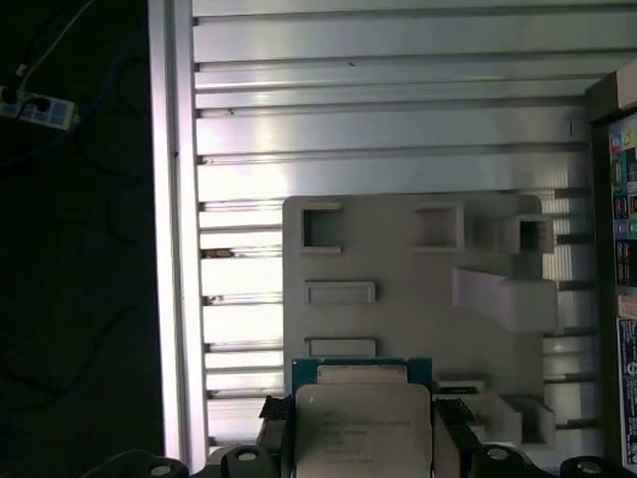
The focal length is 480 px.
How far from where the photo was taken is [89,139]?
1230mm

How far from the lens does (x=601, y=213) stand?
381 mm

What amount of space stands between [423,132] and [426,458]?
0.308 metres

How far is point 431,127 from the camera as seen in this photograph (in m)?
0.402

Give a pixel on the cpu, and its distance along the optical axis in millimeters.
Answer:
[360, 428], 143 millimeters

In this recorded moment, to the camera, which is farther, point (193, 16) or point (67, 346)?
point (67, 346)

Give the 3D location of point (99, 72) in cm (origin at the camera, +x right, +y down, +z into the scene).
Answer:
(-55.8, -42.7, 123.2)

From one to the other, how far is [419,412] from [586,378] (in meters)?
0.330

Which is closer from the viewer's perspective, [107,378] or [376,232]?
[376,232]

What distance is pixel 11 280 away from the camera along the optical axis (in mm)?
1232

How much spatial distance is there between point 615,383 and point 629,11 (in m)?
0.315

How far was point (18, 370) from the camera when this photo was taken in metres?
1.239

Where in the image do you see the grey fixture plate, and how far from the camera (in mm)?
(408, 315), 396 mm

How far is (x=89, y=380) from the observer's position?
1239mm

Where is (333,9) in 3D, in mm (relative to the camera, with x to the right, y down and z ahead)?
(13, -196, 404)

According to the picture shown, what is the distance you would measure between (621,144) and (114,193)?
45.26 inches

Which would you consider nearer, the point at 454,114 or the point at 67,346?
the point at 454,114

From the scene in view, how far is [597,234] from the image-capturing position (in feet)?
1.252

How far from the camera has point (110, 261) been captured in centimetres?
123.2
